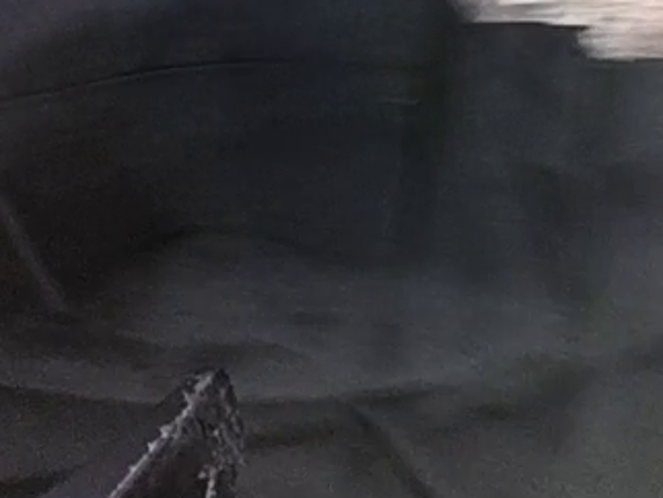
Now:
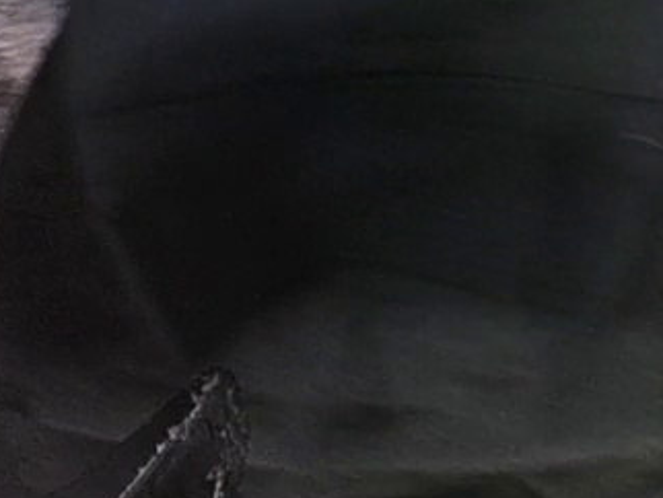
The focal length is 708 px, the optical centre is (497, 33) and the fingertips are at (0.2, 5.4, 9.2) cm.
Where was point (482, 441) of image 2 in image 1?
[323, 378]
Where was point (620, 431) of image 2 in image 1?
[434, 359]
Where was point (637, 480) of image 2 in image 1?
[458, 406]
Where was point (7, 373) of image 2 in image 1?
out of view
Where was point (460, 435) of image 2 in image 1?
[303, 373]
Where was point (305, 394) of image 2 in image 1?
[175, 341]
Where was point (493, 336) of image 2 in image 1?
[313, 280]
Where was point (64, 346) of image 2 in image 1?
out of view
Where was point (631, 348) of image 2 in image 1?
[431, 285]
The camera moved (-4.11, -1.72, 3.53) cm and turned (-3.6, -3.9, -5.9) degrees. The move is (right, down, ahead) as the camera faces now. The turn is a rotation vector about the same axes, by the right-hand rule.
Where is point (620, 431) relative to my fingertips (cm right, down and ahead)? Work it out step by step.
Match in image 1: (434, 359)
Lens distortion: too large to triangulate
Depth ≈ 15.2 cm
Right of the camera ≈ 3.0 cm
Down from the camera ≈ 9.7 cm
Offset = (right, down, depth) − fingertips = (3.0, 9.7, 15.2) − (0.2, 5.4, 9.2) = (2.8, 4.3, 6.0) cm
Between the fingers? no
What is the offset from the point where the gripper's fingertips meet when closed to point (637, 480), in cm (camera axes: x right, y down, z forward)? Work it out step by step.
Match in image 1: (458, 406)
Lens distortion: too large to triangulate
Depth ≈ 15.0 cm
Right of the camera ≈ 3.5 cm
Down from the camera ≈ 11.2 cm
Offset = (right, down, depth) − fingertips = (3.5, 11.2, 15.0) − (0.2, 5.4, 9.2) = (3.3, 5.8, 5.8) cm
Between the fingers? no
